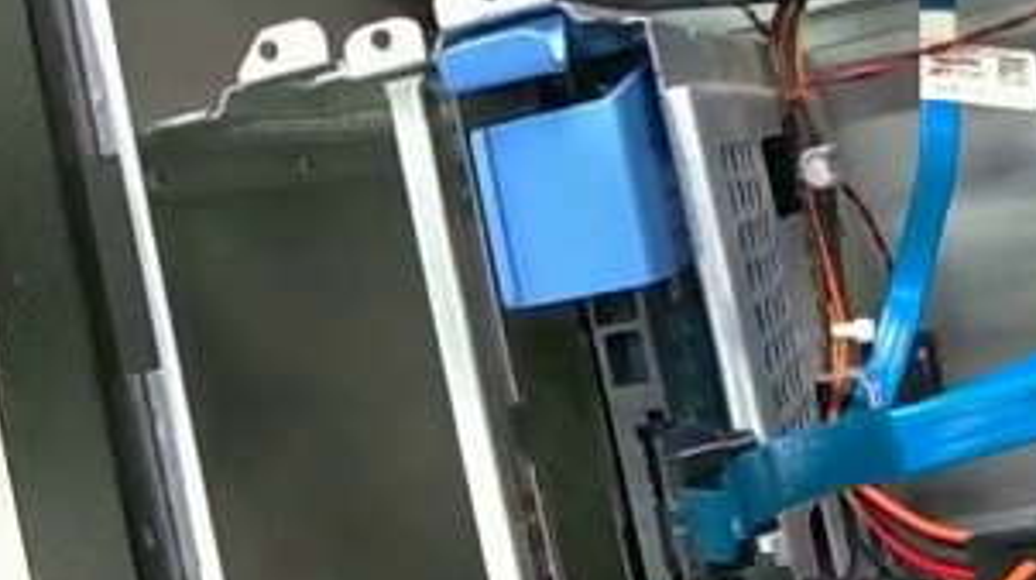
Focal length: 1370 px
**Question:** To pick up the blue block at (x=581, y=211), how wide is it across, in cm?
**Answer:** Roughly 2.7cm

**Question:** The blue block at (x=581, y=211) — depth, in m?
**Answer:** Roughly 0.191m

